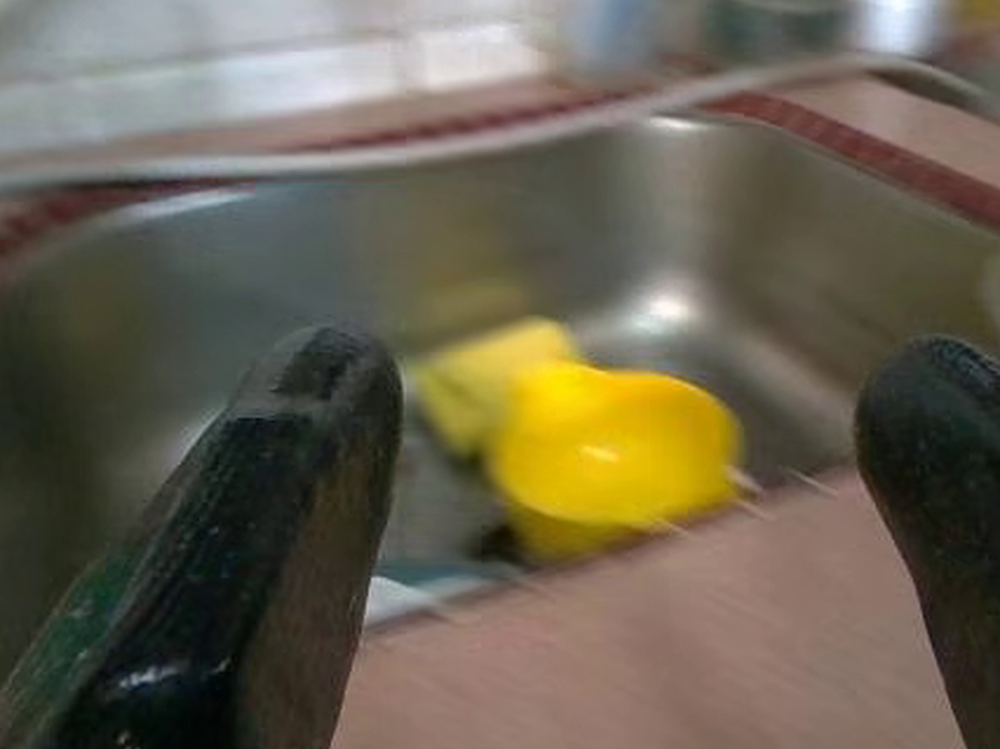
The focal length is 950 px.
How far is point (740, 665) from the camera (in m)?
0.190
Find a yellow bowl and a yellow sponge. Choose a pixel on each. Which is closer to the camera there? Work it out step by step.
Yellow bowl: pixel (606, 456), depth: about 45.4 cm
Yellow sponge: pixel (465, 379), depth: about 53.4 cm
Comparison: 45.4 < 53.4
Answer: yellow bowl
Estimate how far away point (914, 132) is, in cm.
47.6
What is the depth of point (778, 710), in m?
0.180
